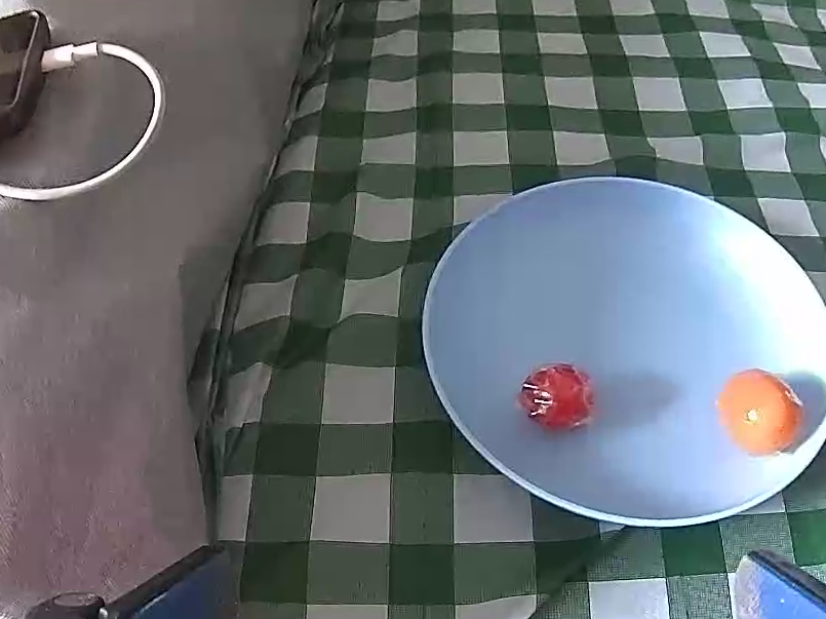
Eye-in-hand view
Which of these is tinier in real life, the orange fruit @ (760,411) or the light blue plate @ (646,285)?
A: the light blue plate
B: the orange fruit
B
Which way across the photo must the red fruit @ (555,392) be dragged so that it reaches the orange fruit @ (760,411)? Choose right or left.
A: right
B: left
A
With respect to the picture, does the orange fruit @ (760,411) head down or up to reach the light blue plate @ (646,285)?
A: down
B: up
B
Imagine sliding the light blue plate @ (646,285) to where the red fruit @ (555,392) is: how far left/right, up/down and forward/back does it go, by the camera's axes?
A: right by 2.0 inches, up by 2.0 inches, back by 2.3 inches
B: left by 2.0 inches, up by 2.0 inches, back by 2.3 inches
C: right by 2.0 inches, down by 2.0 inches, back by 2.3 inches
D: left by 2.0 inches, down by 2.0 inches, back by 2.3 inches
D
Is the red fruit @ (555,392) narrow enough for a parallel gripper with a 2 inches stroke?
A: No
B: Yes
B
